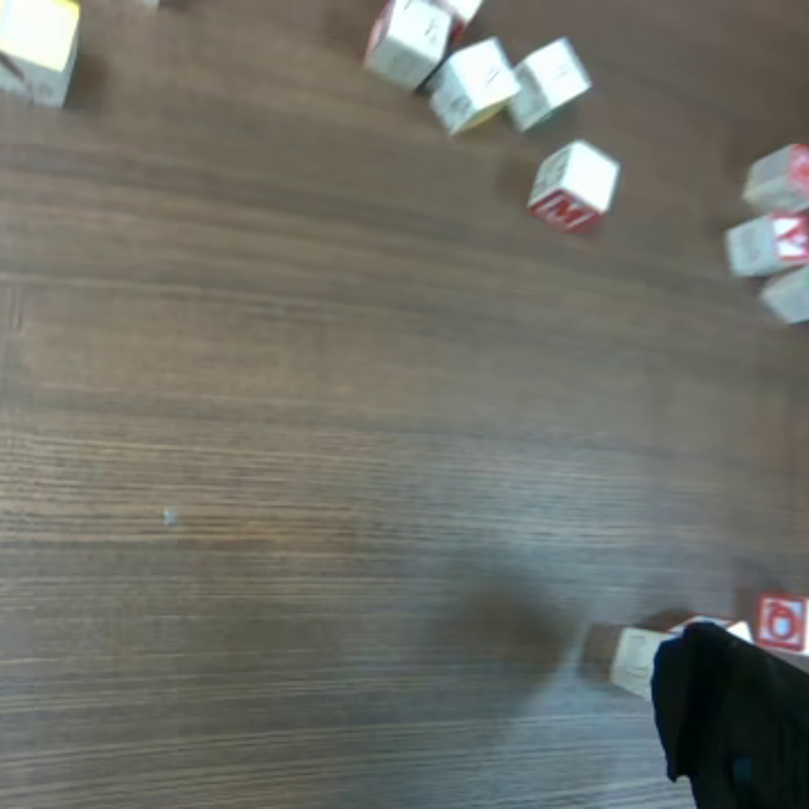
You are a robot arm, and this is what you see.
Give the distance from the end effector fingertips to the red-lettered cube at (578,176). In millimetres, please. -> 350 millimeters
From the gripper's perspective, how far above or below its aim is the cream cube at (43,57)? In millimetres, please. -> Up 70 millimeters
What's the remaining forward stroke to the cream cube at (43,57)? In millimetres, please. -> 249 millimeters
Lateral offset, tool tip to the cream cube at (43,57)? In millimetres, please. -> Left 111 millimeters
